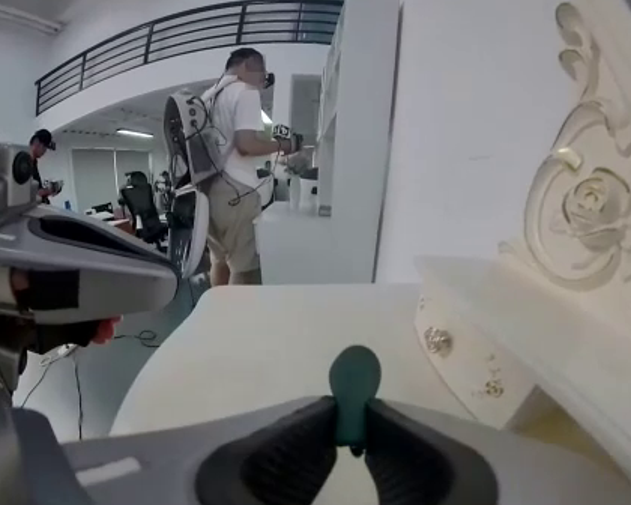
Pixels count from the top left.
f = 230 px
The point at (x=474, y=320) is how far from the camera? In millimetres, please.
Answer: 139 millimetres
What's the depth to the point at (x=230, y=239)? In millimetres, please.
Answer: 1217 millimetres
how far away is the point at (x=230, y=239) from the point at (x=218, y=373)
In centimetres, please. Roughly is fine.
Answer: 109 centimetres
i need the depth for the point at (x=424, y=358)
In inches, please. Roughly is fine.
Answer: 8 inches
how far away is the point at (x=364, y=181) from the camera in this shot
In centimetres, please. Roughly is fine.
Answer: 105 centimetres
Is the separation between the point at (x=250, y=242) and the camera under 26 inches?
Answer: no
